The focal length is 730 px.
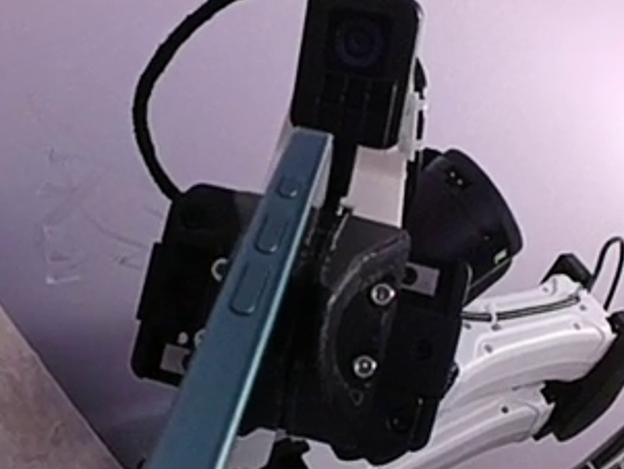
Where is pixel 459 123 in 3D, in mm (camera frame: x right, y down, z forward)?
(141, -106, 687)

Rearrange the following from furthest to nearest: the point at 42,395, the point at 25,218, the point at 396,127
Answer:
1. the point at 25,218
2. the point at 42,395
3. the point at 396,127

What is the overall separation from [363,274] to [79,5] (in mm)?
565

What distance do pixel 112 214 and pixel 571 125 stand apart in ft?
1.484

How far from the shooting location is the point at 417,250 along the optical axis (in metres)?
0.310

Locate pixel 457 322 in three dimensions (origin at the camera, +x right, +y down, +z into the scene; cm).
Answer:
(4.5, 2.6, 22.3)

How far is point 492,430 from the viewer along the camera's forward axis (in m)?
0.517

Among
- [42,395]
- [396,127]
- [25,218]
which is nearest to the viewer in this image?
[396,127]

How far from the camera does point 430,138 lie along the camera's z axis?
68.6 centimetres

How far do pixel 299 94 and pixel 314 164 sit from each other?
0.329 ft

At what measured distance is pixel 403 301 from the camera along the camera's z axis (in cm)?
22.4

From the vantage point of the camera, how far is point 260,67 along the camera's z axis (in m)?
0.671

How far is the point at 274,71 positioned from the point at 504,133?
0.741 ft

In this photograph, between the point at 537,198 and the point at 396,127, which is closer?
the point at 396,127

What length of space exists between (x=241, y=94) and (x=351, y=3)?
1.525 ft

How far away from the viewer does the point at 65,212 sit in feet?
2.186

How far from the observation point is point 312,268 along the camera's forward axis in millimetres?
193

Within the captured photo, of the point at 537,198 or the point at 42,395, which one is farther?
the point at 537,198

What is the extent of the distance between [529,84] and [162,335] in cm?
56.7

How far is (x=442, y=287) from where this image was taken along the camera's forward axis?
9.12 inches

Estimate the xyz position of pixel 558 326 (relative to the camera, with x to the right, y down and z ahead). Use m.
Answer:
(0.163, 0.057, 0.462)

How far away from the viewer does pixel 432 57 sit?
68.3 centimetres
